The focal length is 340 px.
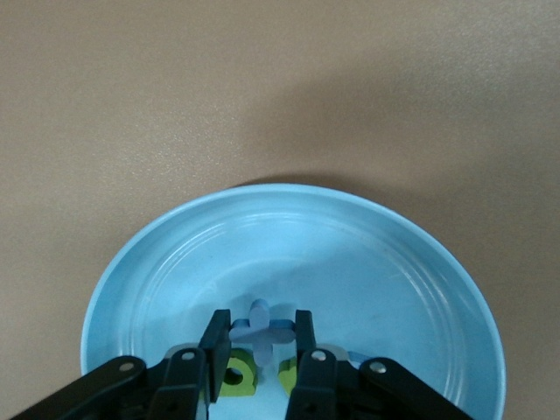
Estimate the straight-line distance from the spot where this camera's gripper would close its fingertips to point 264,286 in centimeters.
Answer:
2.7

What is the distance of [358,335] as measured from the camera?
175mm

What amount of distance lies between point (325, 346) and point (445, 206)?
0.087 metres

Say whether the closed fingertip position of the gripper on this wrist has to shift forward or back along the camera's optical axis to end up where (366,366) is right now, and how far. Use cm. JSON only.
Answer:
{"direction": "back", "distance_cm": 5.4}

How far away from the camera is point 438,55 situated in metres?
0.148

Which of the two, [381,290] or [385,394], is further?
[381,290]

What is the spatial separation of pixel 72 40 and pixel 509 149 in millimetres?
210

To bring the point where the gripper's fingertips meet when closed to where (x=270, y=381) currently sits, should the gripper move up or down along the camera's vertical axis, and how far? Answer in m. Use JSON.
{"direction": "down", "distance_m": 0.030}

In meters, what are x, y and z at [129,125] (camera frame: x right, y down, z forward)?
(-0.075, -0.043, 0.166)

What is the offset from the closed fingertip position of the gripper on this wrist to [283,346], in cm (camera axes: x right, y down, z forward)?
(1.0, 0.8, 1.5)

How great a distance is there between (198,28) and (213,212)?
0.084 meters

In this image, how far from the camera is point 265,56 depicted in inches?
6.05

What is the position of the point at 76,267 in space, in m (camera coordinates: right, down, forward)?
(-0.114, 0.030, 0.186)

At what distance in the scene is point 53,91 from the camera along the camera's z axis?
16.5cm

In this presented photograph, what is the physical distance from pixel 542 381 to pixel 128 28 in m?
0.272

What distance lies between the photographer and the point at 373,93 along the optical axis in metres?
0.153

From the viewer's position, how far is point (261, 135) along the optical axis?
0.162m

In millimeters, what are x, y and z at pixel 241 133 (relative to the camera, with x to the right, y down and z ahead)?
(-20, -38, 162)

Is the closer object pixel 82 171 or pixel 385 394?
pixel 385 394

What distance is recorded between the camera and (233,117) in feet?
0.528

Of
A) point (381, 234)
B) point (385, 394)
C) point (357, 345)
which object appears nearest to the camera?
point (385, 394)

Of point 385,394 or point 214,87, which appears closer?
point 385,394

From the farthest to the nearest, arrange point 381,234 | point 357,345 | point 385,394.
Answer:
point 357,345
point 381,234
point 385,394

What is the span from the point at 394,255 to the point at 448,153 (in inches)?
2.11

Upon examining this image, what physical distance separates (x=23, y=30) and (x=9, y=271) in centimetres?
12.7

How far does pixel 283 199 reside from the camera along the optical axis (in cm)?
14.8

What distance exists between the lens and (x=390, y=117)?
155mm
